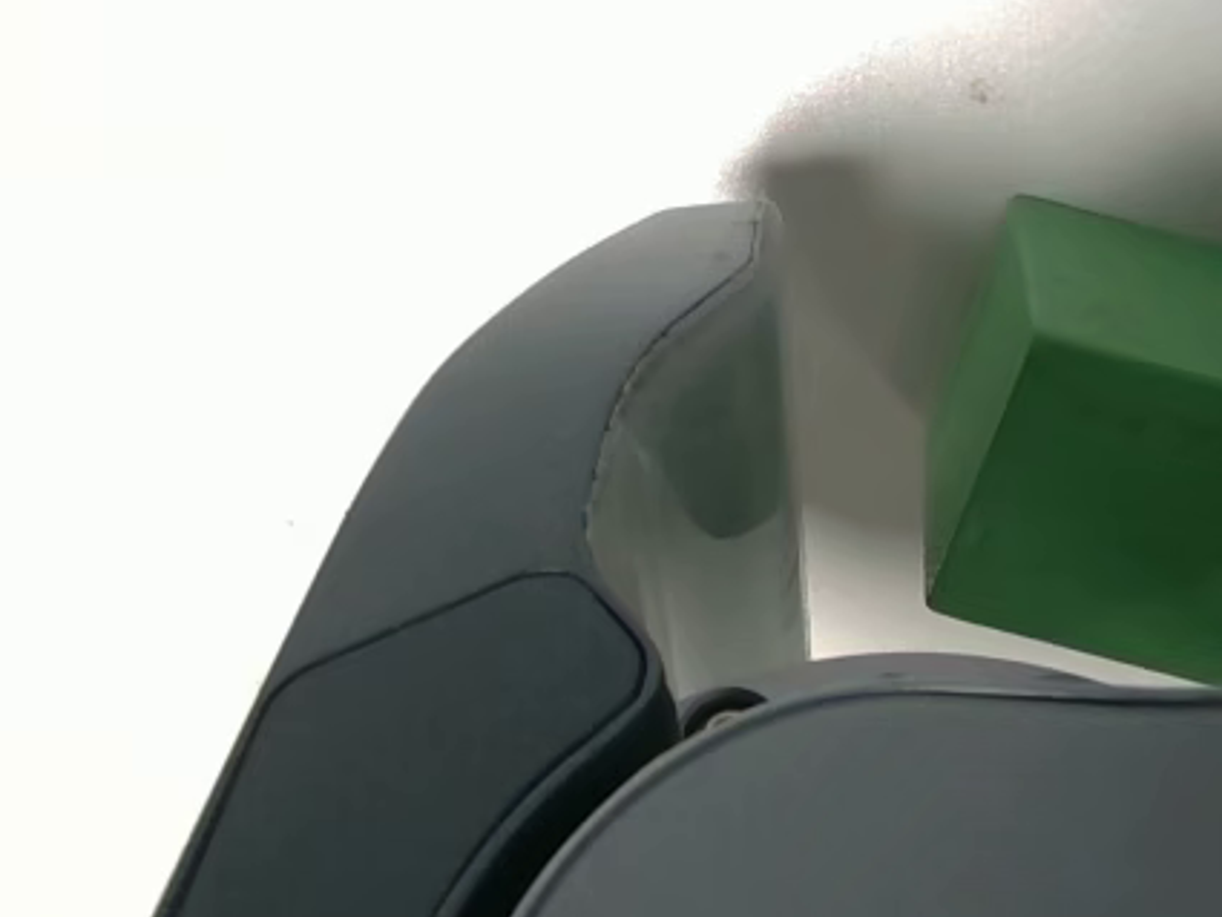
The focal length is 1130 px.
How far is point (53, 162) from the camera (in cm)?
16.7
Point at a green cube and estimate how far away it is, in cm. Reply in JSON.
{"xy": [1163, 432], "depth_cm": 11.8}
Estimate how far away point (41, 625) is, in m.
0.217
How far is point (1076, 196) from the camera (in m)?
0.149
